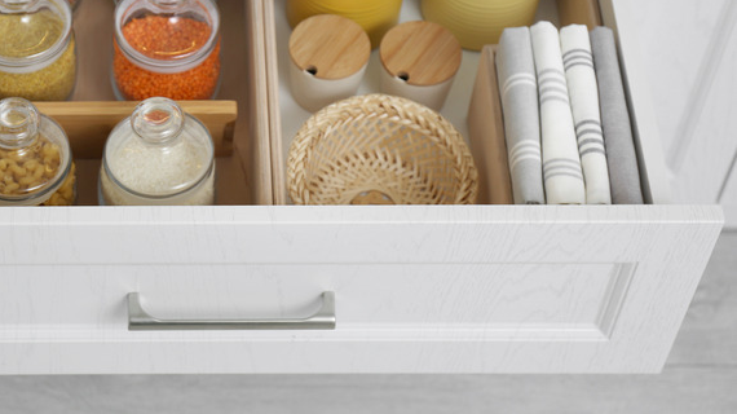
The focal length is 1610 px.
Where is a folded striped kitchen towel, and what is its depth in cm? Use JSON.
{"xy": [556, 120], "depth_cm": 136.5}
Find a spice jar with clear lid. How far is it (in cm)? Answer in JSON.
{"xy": [20, 40], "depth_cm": 142.5}
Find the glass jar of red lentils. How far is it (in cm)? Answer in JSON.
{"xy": [166, 39], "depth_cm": 143.6}
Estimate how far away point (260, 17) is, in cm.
144.2
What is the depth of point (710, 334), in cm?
189.2
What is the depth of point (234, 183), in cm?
147.6
